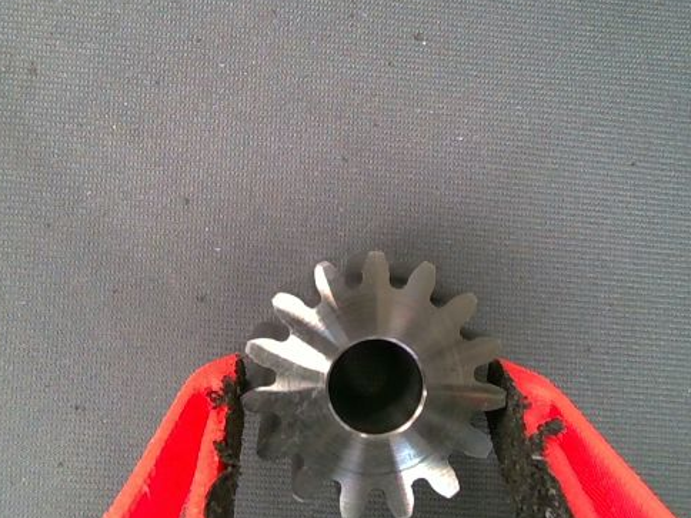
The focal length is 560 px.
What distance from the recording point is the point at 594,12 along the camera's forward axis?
0.368ft

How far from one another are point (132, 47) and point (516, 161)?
77 millimetres

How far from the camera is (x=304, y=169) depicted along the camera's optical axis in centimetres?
10.5

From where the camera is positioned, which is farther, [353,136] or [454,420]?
[353,136]

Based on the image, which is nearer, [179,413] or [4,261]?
[179,413]

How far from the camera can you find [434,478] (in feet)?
0.28

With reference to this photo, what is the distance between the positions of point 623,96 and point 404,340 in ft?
0.23

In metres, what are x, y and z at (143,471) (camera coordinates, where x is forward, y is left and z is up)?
(0.067, 0.025, -0.026)

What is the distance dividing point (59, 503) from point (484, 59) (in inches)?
4.57

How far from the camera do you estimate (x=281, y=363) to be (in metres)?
0.09

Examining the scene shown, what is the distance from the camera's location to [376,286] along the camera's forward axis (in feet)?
0.30

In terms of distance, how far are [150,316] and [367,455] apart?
0.05 meters

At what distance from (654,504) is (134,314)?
0.277 feet

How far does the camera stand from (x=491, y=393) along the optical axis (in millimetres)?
87

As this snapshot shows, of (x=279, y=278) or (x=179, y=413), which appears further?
(x=279, y=278)

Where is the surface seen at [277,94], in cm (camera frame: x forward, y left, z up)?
(10.5, 1.3, 3.2)

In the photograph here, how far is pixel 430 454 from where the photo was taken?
3.33 inches

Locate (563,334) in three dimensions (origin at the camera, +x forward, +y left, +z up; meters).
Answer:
(0.110, -0.042, -0.015)

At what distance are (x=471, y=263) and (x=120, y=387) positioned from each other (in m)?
0.07

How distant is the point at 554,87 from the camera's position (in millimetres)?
111

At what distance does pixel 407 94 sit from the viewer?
4.24 inches
